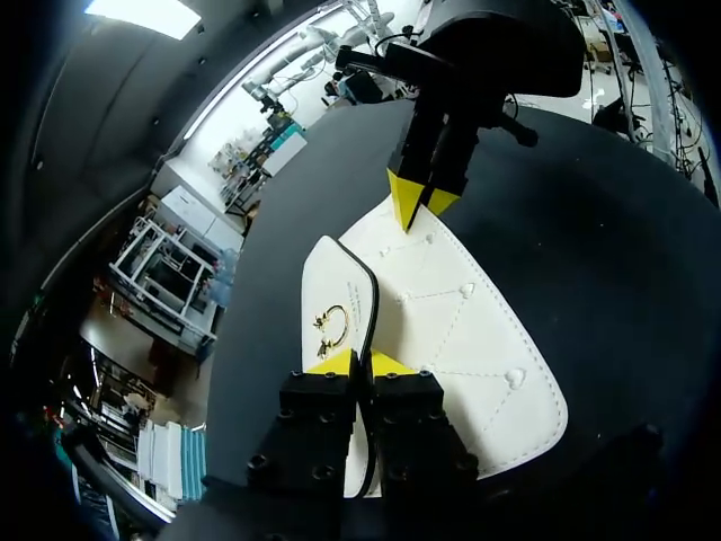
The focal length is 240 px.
[request] In terms of depth, which comes first from the camera: the point at (257, 120) or the point at (161, 203)?
A: the point at (257, 120)
B: the point at (161, 203)
[reply] B
[request] Could you work out the distance between the point at (250, 349) and the point at (168, 276)?
A: 3.75 m
B: 6.30 m
[reply] A
[request] What is the Euclidean distance between the point at (257, 120) and the point at (161, 203)?
A: 1.41 m
B: 2.70 m
[reply] B
[request] Tell me: the point at (250, 349) or the point at (168, 276), which is nearer the camera?
A: the point at (168, 276)
B: the point at (250, 349)
[reply] B
[request] is the point at (471, 334) closer than 0.2 m to the camera
A: Yes
B: No
[reply] A
[request] Compared with the point at (178, 303), is the point at (273, 327) closer to the camera?
A: Yes
B: No
[reply] A
[request] Checking: how far is the point at (178, 303) from the point at (471, 334)?
A: 7.52 m
B: 1.81 m
C: 15.36 m
D: 3.68 m
[reply] D
